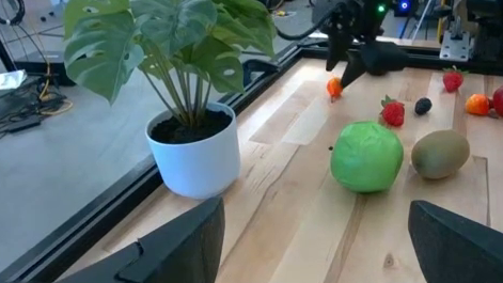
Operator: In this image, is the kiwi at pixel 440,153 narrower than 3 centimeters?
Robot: no
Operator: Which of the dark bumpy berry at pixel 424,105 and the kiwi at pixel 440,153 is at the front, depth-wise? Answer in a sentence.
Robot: When the dark bumpy berry at pixel 424,105 and the kiwi at pixel 440,153 are compared by distance to the camera, the closer is the kiwi.
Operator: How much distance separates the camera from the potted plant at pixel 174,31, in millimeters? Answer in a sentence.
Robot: Looking through the camera, the potted plant at pixel 174,31 is about 268 millimeters away.
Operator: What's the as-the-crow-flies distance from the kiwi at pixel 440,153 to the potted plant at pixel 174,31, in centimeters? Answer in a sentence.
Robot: The kiwi at pixel 440,153 and the potted plant at pixel 174,31 sit about 29.4 centimeters from each other.
